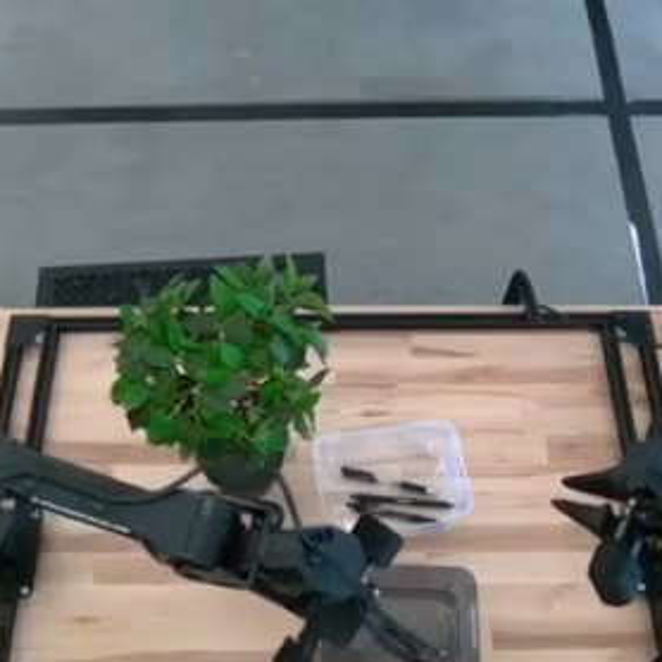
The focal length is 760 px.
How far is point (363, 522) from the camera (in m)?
0.778
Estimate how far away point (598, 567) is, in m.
0.659
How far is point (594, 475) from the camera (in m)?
0.744
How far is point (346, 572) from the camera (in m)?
0.657
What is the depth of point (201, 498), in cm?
67.3
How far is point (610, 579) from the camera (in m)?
0.654
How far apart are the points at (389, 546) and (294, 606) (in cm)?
11.0
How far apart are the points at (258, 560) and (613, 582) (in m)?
0.308
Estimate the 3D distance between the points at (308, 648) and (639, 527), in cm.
33.9
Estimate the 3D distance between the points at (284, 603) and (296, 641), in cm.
6.3
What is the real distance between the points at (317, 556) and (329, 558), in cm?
1.2
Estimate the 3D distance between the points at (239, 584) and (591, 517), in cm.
33.3
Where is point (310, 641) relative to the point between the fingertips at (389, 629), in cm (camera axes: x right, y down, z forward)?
-8.4, -0.1, -4.9
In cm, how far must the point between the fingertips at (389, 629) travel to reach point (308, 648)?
9.9
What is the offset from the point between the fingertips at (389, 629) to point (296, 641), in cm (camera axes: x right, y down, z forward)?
-9.8, -0.2, -5.2
